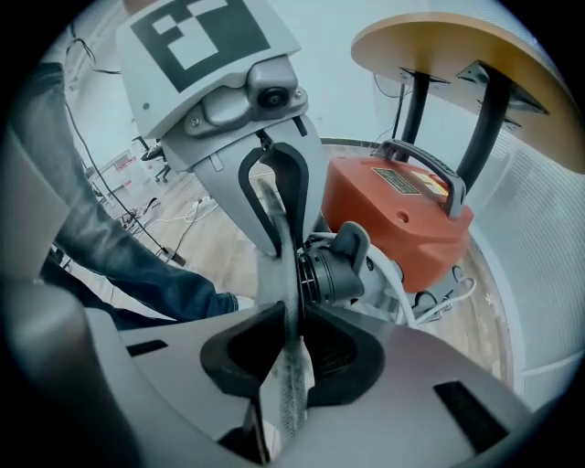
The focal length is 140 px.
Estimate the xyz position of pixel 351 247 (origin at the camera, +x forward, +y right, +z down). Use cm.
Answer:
(11.4, 4.9, 1.1)

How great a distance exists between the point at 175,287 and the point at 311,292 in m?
0.34

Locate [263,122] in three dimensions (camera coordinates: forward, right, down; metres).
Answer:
(0.077, -0.021, -0.076)

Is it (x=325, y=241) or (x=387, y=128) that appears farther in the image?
(x=387, y=128)

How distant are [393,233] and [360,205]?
0.04 meters

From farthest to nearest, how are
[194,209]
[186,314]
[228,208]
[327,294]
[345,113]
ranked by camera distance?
1. [345,113]
2. [194,209]
3. [186,314]
4. [327,294]
5. [228,208]

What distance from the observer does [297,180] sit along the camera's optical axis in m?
0.11

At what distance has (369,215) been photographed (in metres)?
0.11

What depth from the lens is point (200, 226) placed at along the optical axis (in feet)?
2.41

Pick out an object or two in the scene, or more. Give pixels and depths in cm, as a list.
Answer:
- inlet (330,272): 11.8 cm

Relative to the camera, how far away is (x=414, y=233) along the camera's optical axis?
0.296ft

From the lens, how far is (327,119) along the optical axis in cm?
132.1

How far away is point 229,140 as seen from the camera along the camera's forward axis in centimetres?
7.3

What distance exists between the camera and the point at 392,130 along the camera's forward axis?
1284 mm

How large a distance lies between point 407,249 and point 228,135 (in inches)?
6.34

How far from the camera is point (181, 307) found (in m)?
0.26

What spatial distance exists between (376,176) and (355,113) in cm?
183.6

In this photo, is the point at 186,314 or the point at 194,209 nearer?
the point at 186,314
